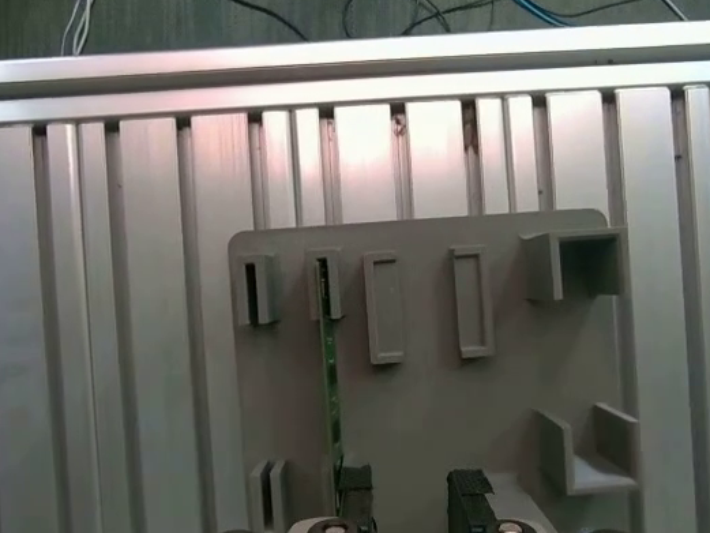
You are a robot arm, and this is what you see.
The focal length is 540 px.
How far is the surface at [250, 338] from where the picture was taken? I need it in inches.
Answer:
11.5 in
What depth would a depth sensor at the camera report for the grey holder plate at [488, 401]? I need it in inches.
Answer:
11.3 in
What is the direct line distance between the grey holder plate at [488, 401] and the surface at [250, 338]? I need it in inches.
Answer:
5.2 in
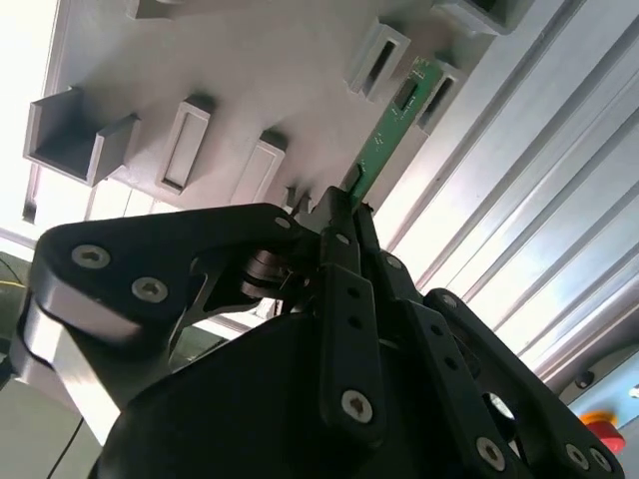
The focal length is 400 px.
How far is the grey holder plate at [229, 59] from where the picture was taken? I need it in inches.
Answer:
8.5 in
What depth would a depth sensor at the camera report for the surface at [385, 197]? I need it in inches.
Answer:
10.2 in
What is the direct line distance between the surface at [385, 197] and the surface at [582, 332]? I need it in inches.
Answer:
8.4 in
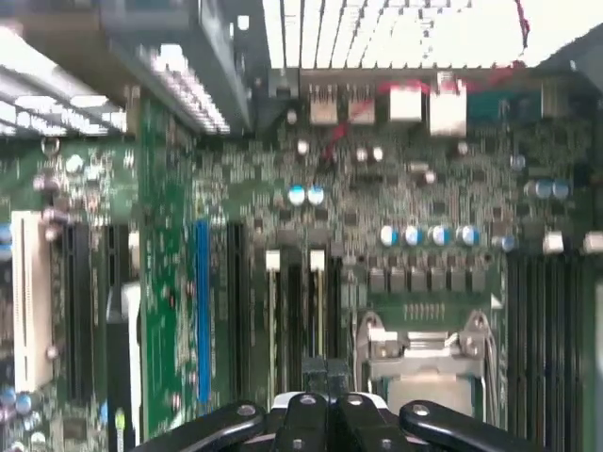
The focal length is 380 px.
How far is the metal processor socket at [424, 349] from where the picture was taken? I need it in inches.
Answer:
7.5 in
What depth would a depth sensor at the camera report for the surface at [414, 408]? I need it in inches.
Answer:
4.3 in
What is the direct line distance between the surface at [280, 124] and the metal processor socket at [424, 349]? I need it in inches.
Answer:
5.4 in
